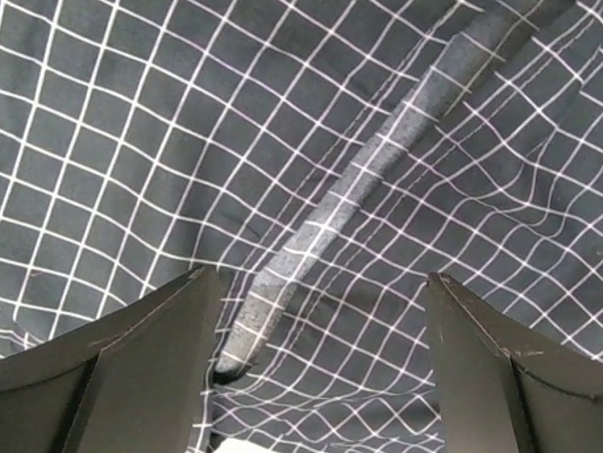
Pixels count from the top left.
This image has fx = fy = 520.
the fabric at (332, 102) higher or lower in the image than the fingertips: Higher.
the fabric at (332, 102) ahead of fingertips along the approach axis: 3 in.
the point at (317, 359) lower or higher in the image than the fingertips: Lower.
